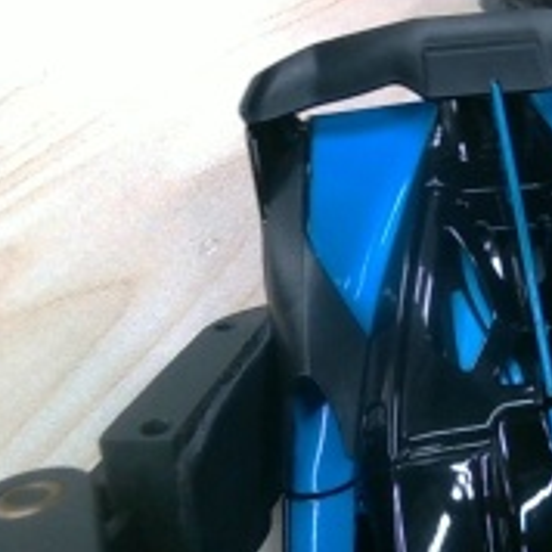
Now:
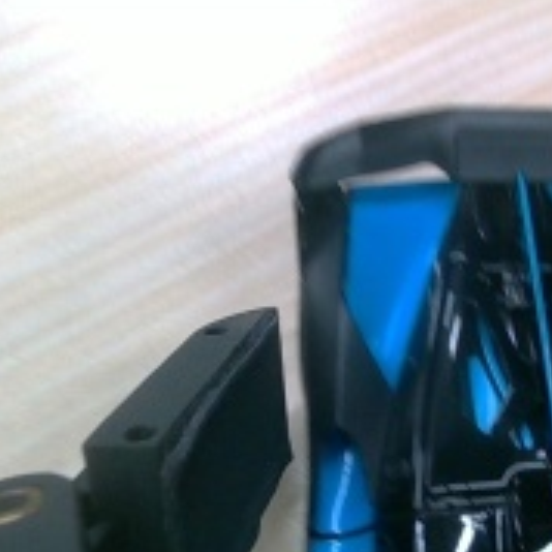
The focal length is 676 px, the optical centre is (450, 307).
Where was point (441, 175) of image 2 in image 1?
moved
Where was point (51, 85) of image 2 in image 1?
out of view
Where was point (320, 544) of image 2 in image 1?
on the gripper
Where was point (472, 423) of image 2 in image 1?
moved
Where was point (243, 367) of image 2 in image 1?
on the gripper
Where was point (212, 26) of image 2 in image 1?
out of view
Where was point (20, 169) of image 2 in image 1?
out of view
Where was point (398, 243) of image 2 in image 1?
moved
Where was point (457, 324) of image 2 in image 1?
moved
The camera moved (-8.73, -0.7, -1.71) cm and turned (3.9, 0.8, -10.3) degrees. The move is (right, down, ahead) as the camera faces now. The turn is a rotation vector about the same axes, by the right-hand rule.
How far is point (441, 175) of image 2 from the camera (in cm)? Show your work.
Same point in image 1: it moved, so can't triangulate
Depth ~ 8.7 cm
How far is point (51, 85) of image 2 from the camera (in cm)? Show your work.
Same point in image 1: out of view, so can't triangulate
Depth ~ 14.6 cm
